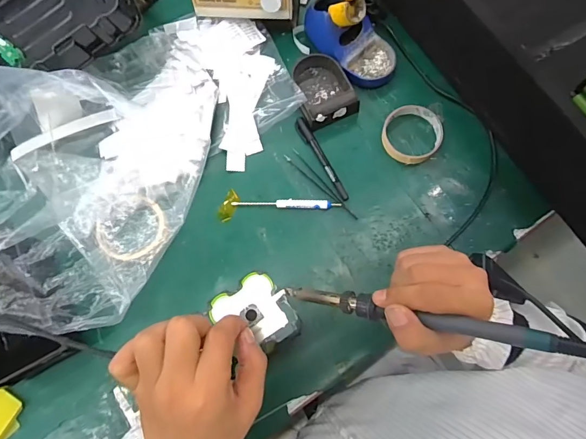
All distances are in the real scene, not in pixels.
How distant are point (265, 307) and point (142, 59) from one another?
0.41m

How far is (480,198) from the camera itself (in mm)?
531

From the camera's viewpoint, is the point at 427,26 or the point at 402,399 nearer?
the point at 402,399

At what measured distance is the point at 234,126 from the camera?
56.8 cm

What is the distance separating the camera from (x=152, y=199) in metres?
0.52

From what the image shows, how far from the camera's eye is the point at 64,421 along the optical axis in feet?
1.57

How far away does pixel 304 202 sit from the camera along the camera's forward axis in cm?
53.3

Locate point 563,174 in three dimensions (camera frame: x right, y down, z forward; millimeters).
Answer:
(324, -55, 468)

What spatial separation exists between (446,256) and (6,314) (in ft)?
1.48

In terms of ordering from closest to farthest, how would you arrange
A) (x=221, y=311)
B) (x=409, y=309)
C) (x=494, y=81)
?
(x=409, y=309) < (x=221, y=311) < (x=494, y=81)

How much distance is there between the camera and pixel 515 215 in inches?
20.66

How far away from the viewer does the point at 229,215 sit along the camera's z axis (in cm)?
53.5

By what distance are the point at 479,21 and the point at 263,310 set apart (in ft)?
1.37

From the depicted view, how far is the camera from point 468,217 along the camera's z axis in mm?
522

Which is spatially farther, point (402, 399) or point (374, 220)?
point (374, 220)

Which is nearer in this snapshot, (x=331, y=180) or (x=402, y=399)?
(x=402, y=399)

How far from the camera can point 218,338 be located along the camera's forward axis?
0.28 meters

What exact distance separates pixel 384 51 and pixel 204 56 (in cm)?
26.8

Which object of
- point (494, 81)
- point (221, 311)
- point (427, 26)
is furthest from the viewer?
point (427, 26)

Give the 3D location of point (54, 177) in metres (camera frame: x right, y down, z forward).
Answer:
(-0.317, -0.056, 0.527)

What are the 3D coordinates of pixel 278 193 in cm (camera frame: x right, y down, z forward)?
(-2.0, -3.5, 54.3)

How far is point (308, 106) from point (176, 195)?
0.22m

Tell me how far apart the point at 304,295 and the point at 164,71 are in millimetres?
412
